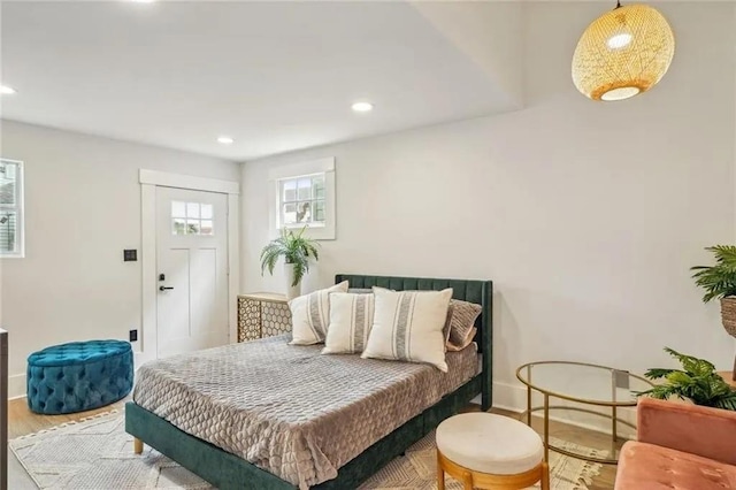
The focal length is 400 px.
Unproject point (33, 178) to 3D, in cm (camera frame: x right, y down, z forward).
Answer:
(-277, -55, 332)

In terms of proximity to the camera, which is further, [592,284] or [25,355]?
[25,355]

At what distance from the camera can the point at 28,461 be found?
229 cm

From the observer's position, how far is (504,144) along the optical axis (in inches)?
121

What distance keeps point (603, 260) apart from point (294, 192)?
3075 millimetres

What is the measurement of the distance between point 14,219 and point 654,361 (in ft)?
15.9

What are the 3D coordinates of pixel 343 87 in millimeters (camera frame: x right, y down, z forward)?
(-161, -1024, 2611)

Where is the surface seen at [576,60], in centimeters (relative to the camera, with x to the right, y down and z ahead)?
(90, -79, 172)

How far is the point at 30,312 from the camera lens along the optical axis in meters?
3.31

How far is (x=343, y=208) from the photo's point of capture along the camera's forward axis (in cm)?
402

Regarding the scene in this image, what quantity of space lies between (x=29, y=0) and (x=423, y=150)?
2.61 meters

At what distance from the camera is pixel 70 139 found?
353 centimetres

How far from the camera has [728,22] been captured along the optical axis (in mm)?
2303

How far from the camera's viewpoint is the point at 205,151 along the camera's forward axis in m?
4.32

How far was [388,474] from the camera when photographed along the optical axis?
7.16ft

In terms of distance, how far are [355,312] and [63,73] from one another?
2299 mm

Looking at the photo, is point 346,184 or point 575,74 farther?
point 346,184

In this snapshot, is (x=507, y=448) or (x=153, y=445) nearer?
(x=507, y=448)

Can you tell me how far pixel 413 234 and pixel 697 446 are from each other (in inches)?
91.6

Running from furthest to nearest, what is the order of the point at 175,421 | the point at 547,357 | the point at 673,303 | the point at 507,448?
1. the point at 547,357
2. the point at 673,303
3. the point at 175,421
4. the point at 507,448

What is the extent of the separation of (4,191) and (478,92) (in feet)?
12.4

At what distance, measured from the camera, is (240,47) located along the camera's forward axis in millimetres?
2070

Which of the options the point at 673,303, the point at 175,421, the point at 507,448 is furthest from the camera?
the point at 673,303
